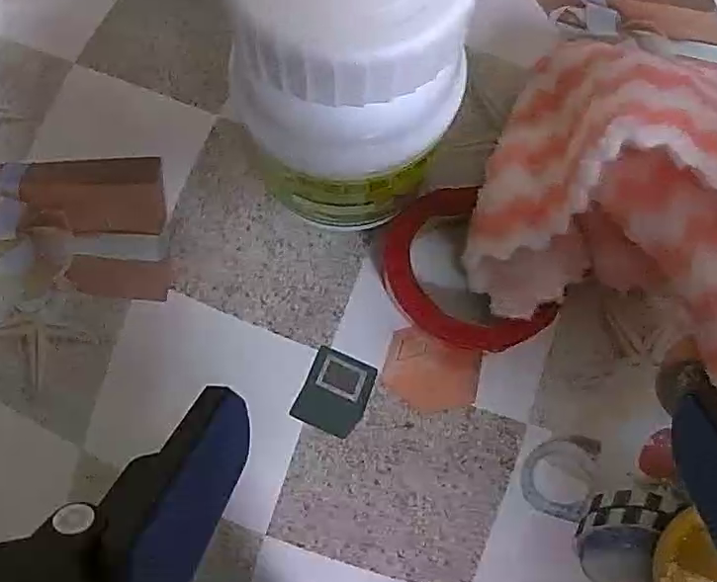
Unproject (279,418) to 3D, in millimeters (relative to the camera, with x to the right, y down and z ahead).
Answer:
(-25, 40, 188)

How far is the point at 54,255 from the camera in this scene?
19.6cm

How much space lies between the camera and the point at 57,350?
0.190 m

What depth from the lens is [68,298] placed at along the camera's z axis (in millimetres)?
193

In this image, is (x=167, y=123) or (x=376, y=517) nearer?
(x=376, y=517)

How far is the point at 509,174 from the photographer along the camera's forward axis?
6.91 inches

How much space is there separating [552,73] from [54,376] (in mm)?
194

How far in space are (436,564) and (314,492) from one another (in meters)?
0.045

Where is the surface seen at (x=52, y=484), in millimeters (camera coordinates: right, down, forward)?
(-106, 67, 182)

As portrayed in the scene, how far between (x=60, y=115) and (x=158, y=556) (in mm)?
182

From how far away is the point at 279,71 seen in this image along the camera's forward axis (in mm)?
109

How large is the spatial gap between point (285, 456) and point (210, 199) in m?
0.087

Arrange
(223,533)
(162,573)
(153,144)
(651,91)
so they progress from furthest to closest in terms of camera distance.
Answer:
(153,144) → (223,533) → (651,91) → (162,573)

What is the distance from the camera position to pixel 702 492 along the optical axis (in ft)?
0.309

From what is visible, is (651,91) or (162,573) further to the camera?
(651,91)

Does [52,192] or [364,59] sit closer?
[364,59]

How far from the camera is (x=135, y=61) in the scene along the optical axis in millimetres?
209

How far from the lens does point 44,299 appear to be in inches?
7.59

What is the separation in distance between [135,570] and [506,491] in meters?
0.137

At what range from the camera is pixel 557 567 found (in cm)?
17.9

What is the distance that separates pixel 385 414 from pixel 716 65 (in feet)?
0.649

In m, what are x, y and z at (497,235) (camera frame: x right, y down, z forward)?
(0.041, -0.016, 0.174)

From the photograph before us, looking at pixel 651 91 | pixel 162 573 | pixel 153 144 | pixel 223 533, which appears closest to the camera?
pixel 162 573
